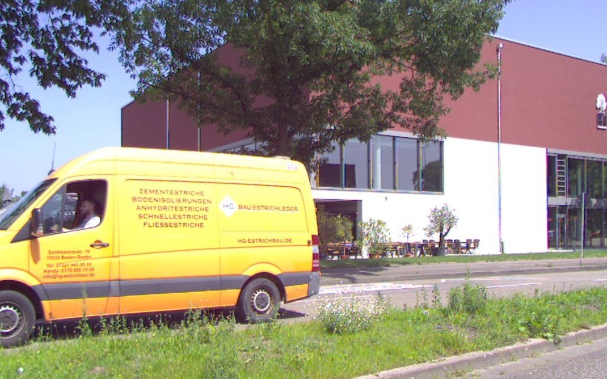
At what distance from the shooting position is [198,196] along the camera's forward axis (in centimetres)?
814

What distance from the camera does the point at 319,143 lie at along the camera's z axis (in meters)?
22.9

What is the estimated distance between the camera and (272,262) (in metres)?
8.72

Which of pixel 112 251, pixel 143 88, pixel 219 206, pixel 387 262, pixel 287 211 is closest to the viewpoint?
pixel 112 251

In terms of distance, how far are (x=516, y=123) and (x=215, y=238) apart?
3754 centimetres

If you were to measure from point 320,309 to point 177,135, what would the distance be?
136 ft

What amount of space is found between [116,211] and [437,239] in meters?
25.8

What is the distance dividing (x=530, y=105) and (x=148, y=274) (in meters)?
40.1

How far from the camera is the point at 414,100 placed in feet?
71.4

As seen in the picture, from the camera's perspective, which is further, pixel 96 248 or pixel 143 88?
pixel 143 88

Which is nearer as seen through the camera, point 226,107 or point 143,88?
point 143,88

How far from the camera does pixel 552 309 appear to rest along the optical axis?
7.00 meters

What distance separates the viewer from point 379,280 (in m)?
16.3

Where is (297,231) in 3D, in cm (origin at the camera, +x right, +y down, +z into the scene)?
(-12, 66, 908)

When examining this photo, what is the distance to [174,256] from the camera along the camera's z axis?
7778mm

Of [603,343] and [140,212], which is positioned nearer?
[603,343]

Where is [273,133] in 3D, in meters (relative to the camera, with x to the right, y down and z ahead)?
(-1.19, -2.04, 21.45)

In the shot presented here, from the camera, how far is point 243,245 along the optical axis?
27.8ft

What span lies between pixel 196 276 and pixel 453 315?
354 cm

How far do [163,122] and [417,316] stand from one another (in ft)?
145

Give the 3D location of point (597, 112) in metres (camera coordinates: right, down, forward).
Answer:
(23.34, -5.82, 47.67)

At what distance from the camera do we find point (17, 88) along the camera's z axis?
591 inches

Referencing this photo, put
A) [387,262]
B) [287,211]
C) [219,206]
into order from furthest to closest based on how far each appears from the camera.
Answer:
[387,262] → [287,211] → [219,206]
